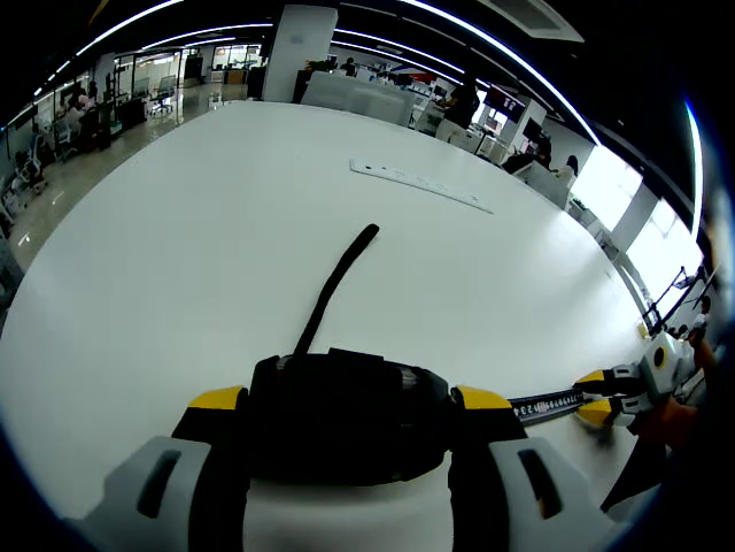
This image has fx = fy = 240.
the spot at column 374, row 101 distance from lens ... 78 cm
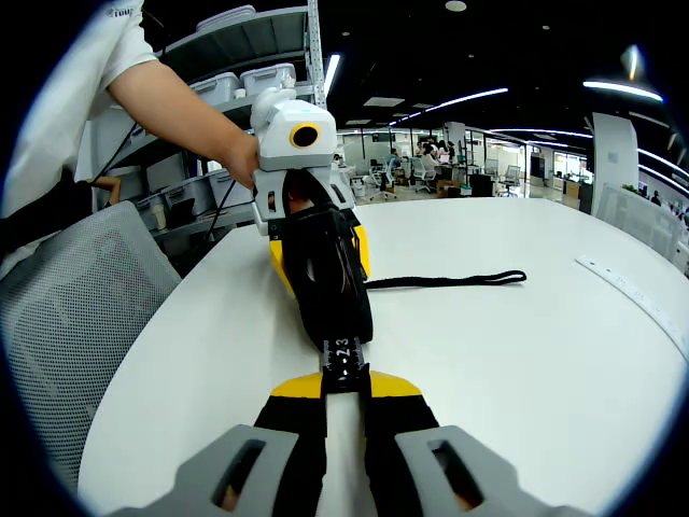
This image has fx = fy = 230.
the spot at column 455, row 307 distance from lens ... 18 cm
